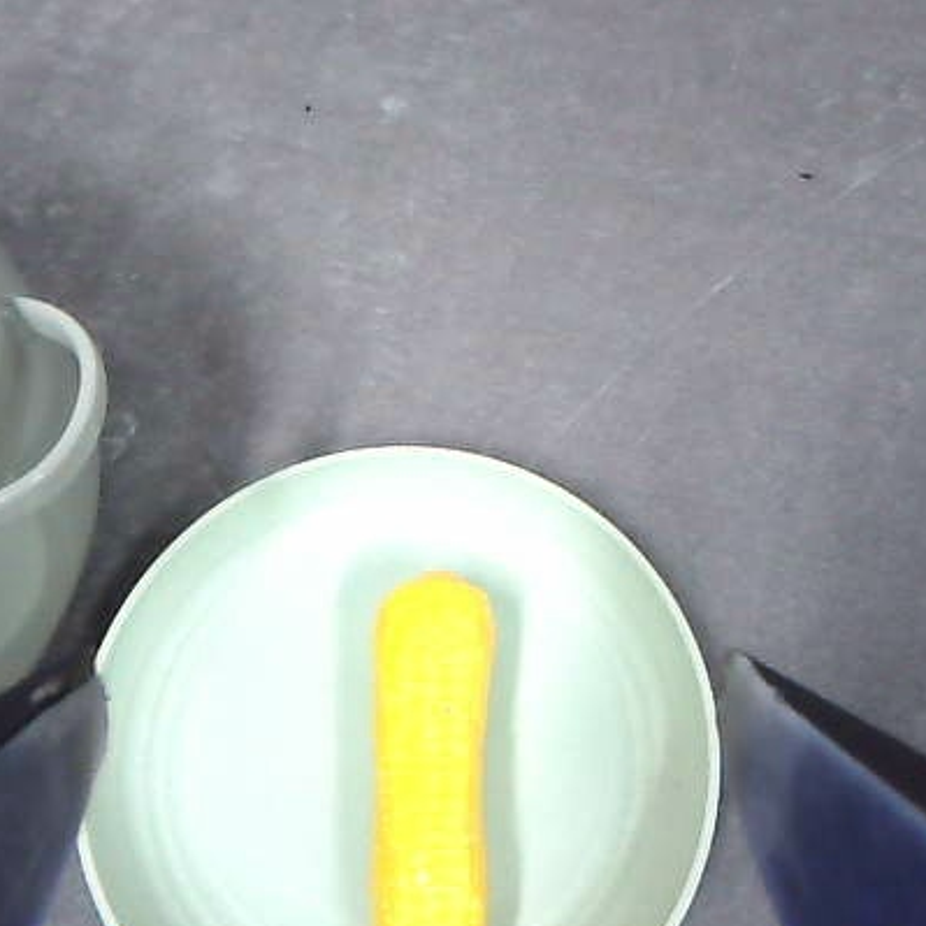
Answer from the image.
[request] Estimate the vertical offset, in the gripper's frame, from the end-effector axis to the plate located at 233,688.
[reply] For the arm to point straight at the plate located at 233,688, its up/down shift in the tool frame is 12.6 cm down.
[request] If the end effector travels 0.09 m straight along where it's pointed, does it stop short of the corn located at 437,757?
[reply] Yes.
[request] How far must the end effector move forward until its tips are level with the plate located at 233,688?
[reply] Measured along the approach axis, the fingertips are short of the plate located at 233,688 by 19.4 cm.
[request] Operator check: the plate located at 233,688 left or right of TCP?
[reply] Compared with the jaws, the plate located at 233,688 is off to the left.
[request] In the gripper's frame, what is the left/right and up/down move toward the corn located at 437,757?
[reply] The alignment correction needed for the corn located at 437,757 in the tool frame is 0.8 cm right and 11.8 cm down.
